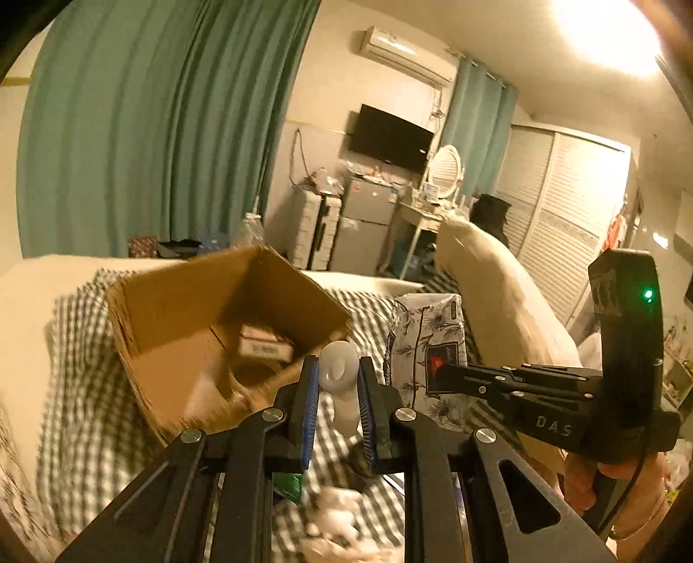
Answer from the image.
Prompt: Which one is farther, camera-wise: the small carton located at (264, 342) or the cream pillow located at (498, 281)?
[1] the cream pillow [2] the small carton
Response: 1

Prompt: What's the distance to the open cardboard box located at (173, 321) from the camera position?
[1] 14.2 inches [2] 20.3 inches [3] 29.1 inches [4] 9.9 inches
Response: 1

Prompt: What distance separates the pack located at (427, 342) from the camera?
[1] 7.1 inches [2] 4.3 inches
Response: 1

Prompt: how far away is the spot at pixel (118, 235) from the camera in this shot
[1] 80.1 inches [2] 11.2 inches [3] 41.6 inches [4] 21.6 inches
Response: 3

